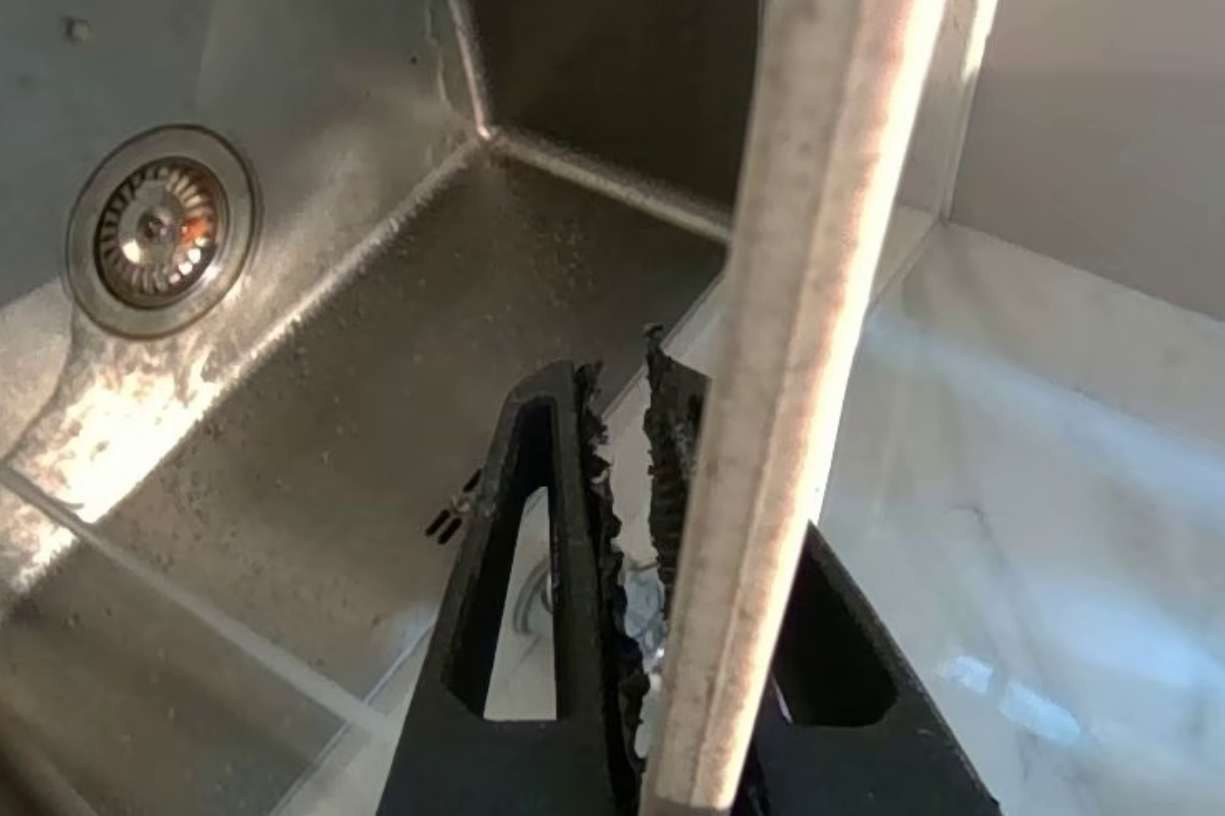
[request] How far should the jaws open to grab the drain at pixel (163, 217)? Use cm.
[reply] 11.3
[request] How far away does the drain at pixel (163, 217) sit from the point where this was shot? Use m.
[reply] 0.550
